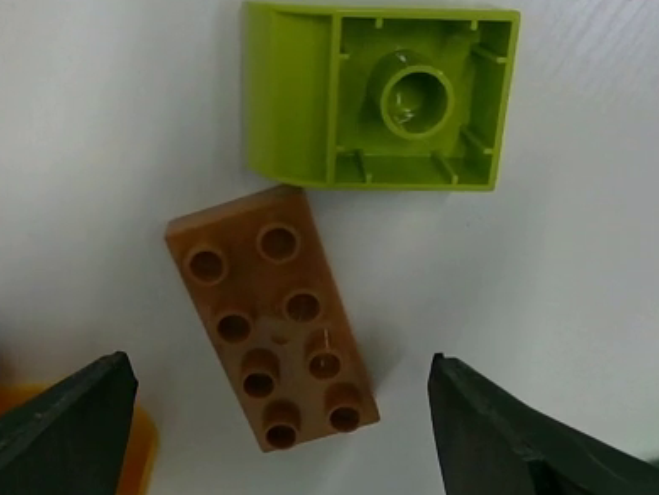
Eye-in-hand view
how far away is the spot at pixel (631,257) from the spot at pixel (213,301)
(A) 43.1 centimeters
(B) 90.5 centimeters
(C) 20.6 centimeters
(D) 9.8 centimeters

(D) 9.8 centimeters

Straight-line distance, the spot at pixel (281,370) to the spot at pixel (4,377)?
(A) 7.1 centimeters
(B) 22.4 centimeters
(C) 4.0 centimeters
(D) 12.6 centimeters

(A) 7.1 centimeters

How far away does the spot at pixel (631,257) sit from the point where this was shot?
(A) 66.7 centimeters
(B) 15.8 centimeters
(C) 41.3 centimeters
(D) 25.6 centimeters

(B) 15.8 centimeters

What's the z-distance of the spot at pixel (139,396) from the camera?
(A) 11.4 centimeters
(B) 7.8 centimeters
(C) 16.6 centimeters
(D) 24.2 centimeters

(C) 16.6 centimeters

